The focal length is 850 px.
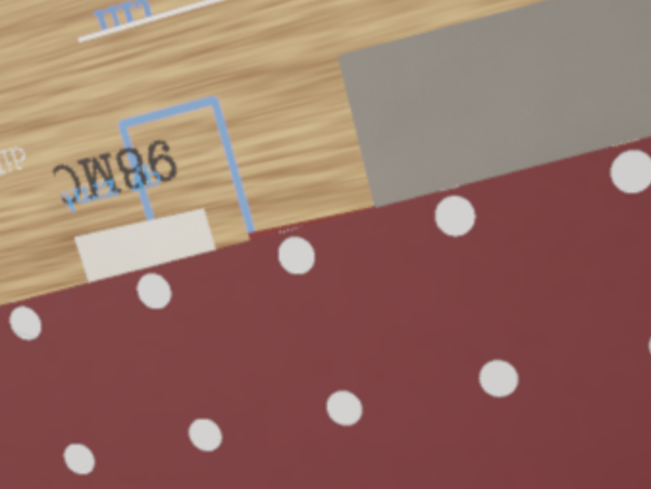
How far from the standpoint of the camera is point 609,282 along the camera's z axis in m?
0.190

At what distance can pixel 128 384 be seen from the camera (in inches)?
9.33

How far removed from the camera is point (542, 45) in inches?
7.33

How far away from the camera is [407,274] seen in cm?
20.5

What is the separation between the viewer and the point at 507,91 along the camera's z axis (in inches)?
7.50

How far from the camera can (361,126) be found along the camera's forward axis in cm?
20.3

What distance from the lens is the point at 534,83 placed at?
188 millimetres

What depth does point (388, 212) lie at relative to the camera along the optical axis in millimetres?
204

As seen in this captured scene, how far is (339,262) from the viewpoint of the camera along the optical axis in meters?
0.210
